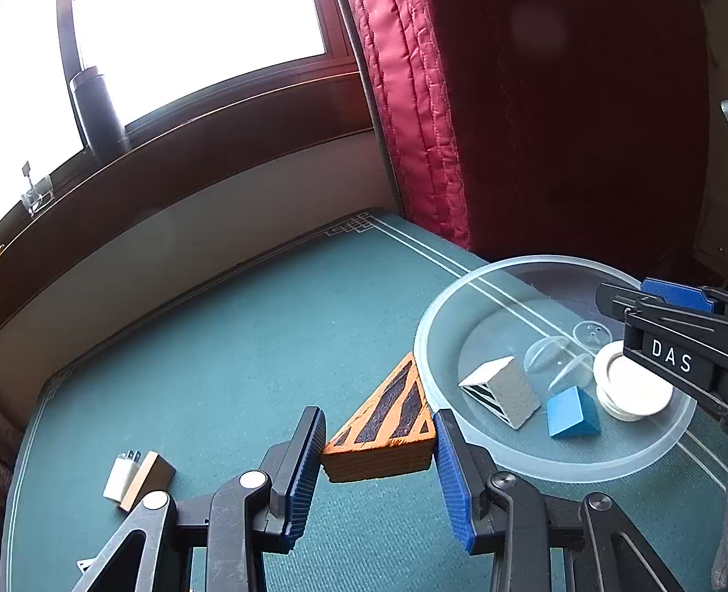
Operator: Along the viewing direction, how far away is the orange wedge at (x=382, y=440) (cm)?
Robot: 10.3 centimetres
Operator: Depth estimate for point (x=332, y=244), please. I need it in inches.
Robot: 20.1 inches
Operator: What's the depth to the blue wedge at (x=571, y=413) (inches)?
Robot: 6.8 inches
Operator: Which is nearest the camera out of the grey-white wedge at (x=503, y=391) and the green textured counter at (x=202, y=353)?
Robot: the grey-white wedge
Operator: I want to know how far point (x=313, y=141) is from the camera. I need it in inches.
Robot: 20.0 inches
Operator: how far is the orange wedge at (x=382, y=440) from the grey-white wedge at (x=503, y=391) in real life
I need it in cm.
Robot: 12.9 centimetres
